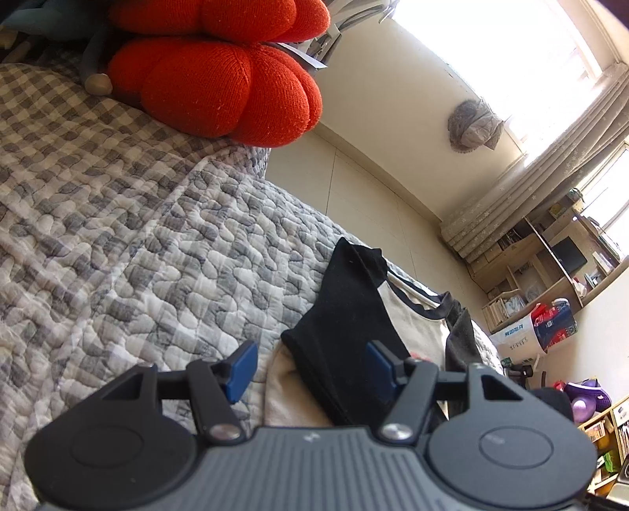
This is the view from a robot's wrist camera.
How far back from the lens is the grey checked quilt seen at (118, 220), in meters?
Maybe 0.193 m.

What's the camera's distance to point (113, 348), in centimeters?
The depth is 13.5 cm.

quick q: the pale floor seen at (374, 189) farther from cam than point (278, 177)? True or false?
True

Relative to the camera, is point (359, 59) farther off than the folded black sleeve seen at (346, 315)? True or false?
True

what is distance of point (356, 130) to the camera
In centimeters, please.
193.5 cm, roughly.

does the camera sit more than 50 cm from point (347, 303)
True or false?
False

